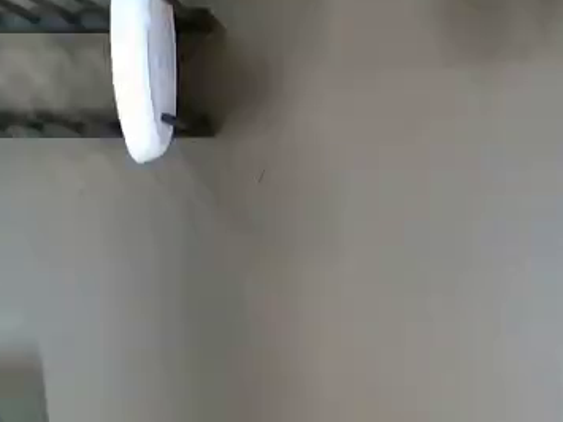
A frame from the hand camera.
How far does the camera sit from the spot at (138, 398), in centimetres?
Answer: Roughly 67.9 cm.
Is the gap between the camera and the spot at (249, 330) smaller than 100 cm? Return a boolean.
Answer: True
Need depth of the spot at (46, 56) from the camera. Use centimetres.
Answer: Roughly 66.5 cm.
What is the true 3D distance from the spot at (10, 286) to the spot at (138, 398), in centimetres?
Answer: Roughly 18.5 cm.
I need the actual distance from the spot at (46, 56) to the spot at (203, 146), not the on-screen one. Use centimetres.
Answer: Roughly 18.6 cm.
